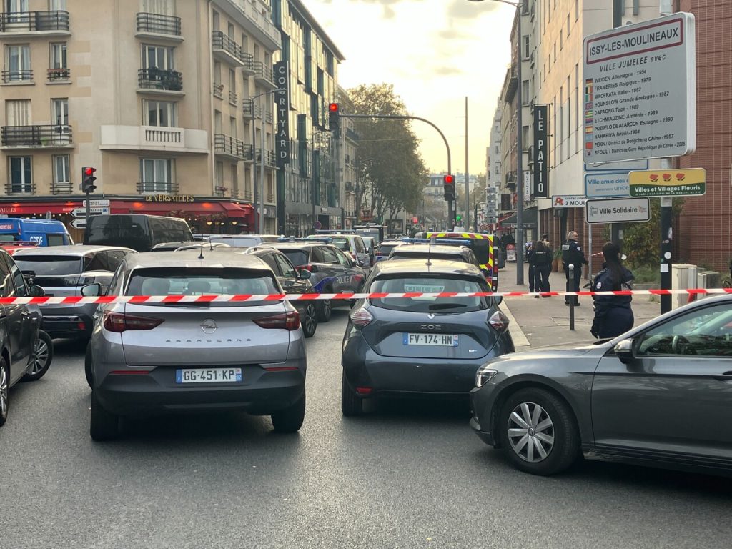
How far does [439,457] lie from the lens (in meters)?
6.68

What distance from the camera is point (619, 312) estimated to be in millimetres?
9805

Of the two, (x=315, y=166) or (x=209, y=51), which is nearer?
(x=209, y=51)

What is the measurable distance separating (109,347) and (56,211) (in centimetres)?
4183

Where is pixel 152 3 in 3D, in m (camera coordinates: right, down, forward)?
(-11.74, -14.93, 47.00)

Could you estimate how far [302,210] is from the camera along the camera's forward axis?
7312cm

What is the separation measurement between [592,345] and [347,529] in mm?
2367

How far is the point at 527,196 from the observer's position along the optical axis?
50.5 m

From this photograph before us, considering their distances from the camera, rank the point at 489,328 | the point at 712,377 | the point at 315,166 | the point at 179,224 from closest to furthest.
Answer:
the point at 712,377 < the point at 489,328 < the point at 179,224 < the point at 315,166

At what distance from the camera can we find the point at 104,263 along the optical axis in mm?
14016

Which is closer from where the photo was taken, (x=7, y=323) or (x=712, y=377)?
(x=712, y=377)

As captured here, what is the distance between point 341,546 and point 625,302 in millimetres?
6137

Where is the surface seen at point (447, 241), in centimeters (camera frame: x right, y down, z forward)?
(191, -76, 1994)

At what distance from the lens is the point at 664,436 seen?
220 inches

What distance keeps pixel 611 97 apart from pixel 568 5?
26.0 metres

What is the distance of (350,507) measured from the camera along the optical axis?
536cm

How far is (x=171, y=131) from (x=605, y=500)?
44.3 meters

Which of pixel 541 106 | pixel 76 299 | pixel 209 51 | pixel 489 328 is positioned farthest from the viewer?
pixel 209 51

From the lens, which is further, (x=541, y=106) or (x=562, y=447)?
(x=541, y=106)

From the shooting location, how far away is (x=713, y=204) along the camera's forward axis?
24.1 meters

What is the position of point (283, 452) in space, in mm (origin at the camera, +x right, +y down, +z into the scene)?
(-653, 1411, 6758)

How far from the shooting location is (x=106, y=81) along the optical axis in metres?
45.8

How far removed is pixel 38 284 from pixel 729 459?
10.6 m
